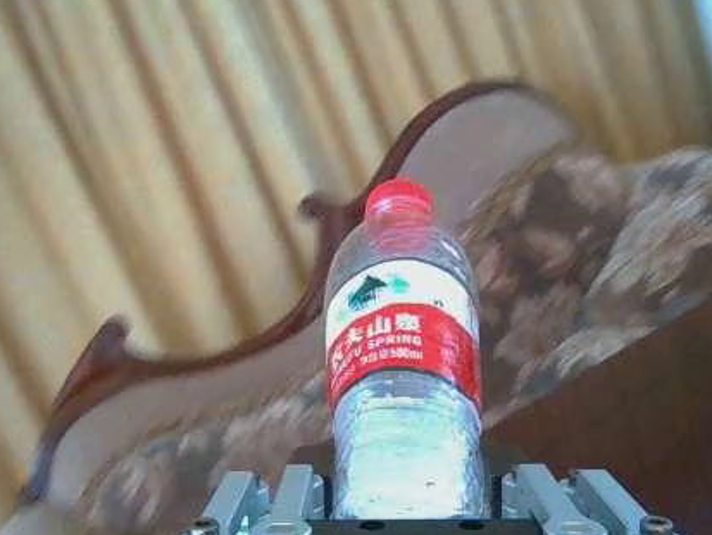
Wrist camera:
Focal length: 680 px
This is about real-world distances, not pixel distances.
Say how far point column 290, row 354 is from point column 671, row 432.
approximately 4.0 ft
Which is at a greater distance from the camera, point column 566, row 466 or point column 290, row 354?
point column 290, row 354
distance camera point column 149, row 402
approximately 5.0 ft
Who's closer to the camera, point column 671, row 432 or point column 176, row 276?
point column 671, row 432
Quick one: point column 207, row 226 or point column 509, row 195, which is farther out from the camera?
point column 207, row 226
